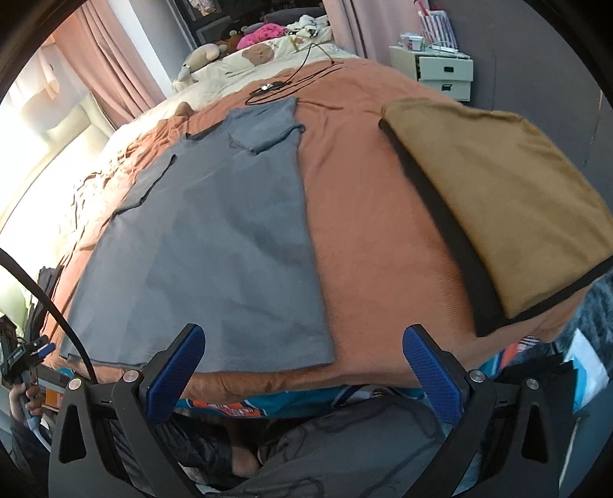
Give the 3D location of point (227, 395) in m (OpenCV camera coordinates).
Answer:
(-0.081, 0.146, 0.219)

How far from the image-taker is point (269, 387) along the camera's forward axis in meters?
0.21

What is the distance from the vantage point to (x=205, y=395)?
223mm

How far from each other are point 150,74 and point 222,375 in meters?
2.10

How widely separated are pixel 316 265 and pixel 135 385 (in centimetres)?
22.2

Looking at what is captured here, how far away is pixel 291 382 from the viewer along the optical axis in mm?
206

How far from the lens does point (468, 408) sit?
5.1 centimetres

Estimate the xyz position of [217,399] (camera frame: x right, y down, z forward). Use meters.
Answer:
(-0.095, 0.156, 0.223)

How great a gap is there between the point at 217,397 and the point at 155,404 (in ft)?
0.65

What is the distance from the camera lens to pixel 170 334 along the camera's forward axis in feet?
0.85

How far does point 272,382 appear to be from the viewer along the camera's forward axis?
0.21m

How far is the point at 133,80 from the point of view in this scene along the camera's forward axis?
112.4 centimetres

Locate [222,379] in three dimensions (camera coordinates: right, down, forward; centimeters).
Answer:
(-8.4, 12.7, 22.1)

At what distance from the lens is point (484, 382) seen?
0.06 meters

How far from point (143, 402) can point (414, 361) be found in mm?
111

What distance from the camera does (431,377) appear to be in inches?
3.14

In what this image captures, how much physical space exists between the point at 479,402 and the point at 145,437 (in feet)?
0.31
